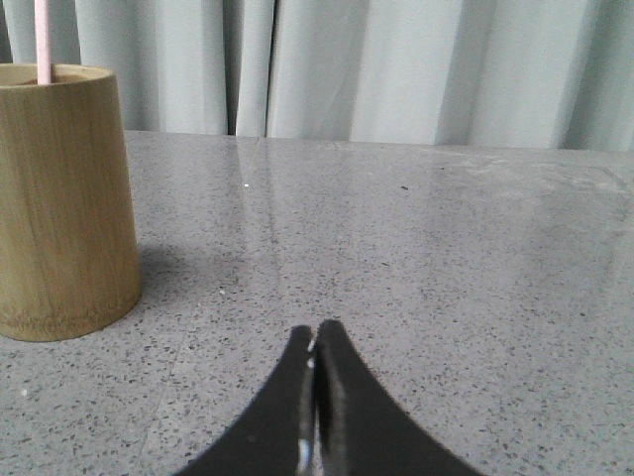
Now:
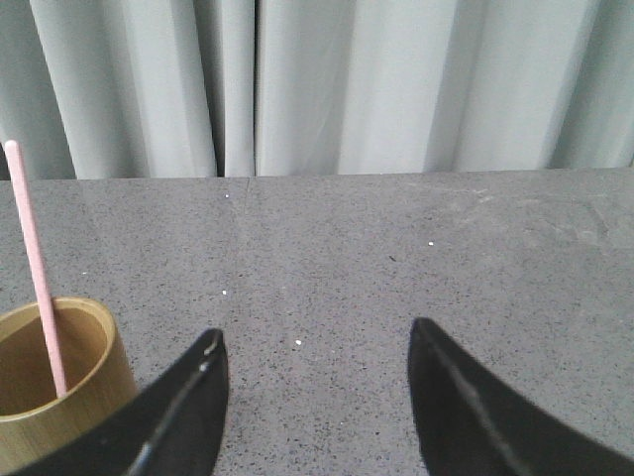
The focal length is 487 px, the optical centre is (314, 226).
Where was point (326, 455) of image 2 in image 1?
[330, 300]
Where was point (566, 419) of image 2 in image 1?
[601, 292]
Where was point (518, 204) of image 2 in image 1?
[533, 166]
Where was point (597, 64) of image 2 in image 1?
[605, 47]
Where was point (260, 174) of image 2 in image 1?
[270, 135]
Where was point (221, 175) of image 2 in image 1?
[231, 133]
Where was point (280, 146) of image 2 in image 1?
[293, 106]
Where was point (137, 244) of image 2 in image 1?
[140, 165]
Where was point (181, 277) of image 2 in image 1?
[183, 186]
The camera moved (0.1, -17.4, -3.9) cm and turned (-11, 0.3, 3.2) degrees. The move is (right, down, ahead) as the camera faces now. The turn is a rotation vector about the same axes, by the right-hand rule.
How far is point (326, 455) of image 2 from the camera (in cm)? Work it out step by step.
Same point in image 1: (330, 300)
Lens distortion: small
Corrected for the turn = (330, 300) rotated by (11, -0.3, -3.2) degrees = (329, 205)
Parallax in y = 205 - 455 = -250 px
Pixels from centre = 205 - 226 = -21 px
Depth = (focal length · move down - pixels from centre · move ahead) / parallax = (487 · (-17.4) - (-21) · (-3.9)) / (-250) = (-8473.8 - 81.9) / (-250) = -8555.7 / (-250) = 34.2 cm
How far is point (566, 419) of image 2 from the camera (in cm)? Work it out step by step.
Same point in image 1: (601, 292)
Lens distortion: small
Corrected for the turn = (601, 292) rotated by (11, -0.3, -3.2) degrees = (597, 182)
Parallax in y = 182 - 419 = -237 px
Pixels from centre = 182 - 226 = -44 px
Depth = (focal length · move down - pixels from centre · move ahead) / parallax = (487 · (-17.4) - (-44) · (-3.9)) / (-237) = (-8473.8 - 171.6) / (-237) = -8645.4 / (-237) = 36.5 cm
